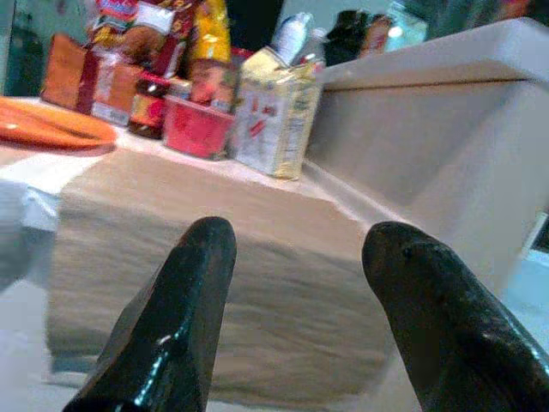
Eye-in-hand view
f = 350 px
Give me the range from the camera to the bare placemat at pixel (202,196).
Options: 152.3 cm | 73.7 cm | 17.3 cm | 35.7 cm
35.7 cm
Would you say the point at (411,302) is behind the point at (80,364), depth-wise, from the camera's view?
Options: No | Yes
No
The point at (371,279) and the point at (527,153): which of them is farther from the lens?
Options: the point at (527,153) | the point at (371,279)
the point at (527,153)
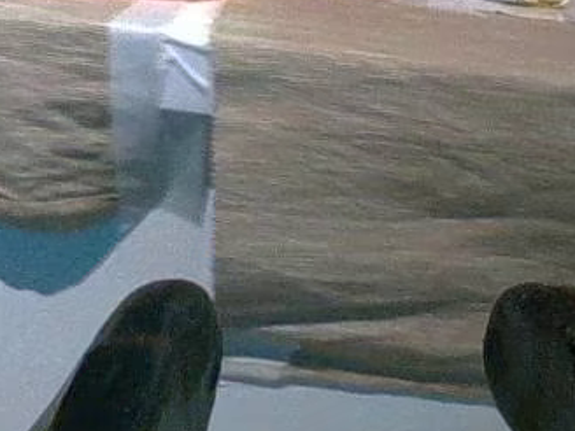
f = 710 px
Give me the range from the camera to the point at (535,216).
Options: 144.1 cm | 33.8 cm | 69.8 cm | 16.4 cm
33.8 cm
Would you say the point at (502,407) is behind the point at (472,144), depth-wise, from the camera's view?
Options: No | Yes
No
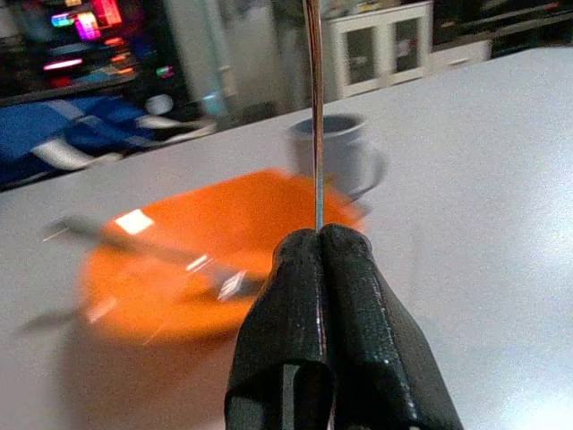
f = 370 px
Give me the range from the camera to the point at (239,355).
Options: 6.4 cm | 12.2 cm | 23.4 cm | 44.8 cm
6.4 cm
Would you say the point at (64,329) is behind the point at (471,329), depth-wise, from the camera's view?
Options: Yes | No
Yes
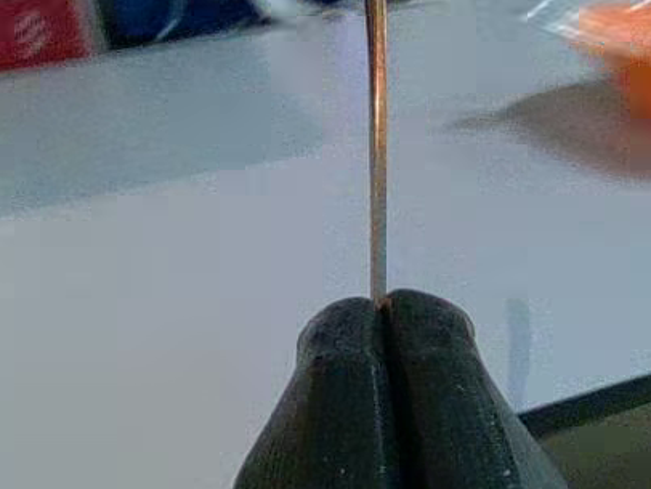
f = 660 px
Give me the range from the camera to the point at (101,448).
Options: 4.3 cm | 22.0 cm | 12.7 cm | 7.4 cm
22.0 cm
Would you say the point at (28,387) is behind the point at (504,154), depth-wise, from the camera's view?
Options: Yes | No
No
